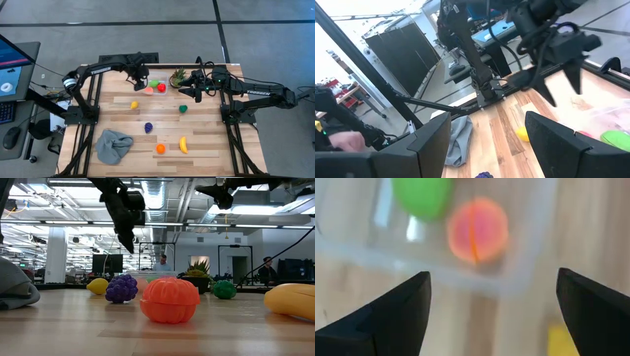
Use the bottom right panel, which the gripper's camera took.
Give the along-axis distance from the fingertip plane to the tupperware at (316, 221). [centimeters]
Looks like 13.0 cm.
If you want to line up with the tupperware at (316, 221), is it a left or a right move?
From what I can see, left.
